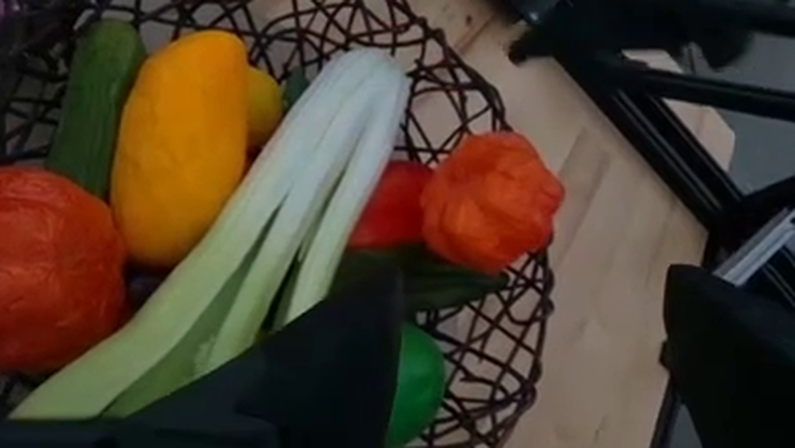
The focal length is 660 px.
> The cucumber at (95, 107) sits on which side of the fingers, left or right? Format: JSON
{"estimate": "left"}
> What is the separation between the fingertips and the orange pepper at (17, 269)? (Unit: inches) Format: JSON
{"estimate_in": 8.3}
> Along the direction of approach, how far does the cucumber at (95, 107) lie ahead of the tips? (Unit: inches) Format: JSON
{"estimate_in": 8.2}
